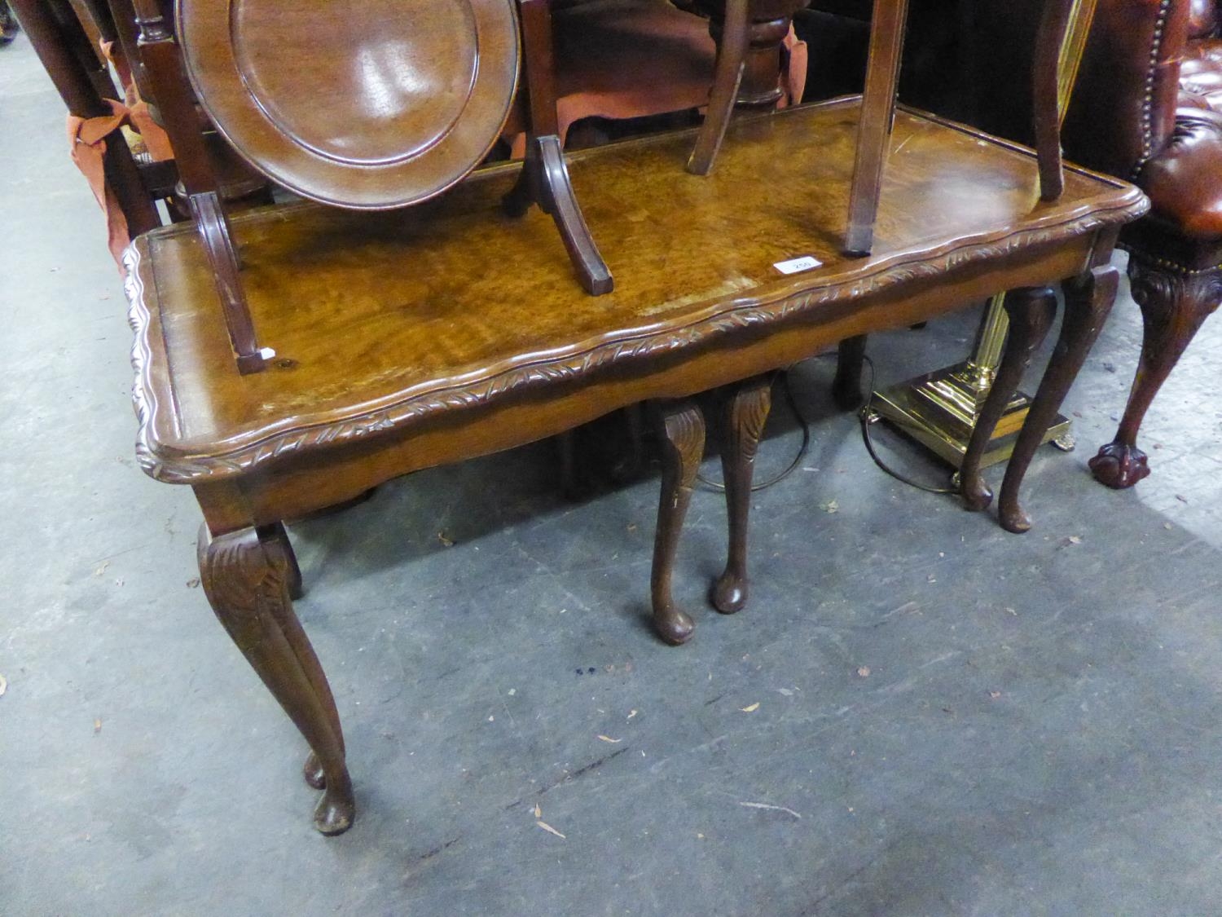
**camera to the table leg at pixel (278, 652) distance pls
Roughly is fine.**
approximately 940 millimetres

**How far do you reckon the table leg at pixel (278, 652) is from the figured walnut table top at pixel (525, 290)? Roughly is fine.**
approximately 403 millimetres

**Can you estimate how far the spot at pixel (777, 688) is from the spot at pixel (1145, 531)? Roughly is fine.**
approximately 596 millimetres

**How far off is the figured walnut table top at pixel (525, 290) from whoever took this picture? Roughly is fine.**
approximately 990 millimetres

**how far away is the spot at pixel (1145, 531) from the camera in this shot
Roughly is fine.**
approximately 1436 millimetres

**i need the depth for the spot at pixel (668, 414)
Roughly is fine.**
approximately 1064 millimetres

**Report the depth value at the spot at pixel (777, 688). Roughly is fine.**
approximately 1247 millimetres

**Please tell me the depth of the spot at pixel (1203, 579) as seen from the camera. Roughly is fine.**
approximately 1360 millimetres

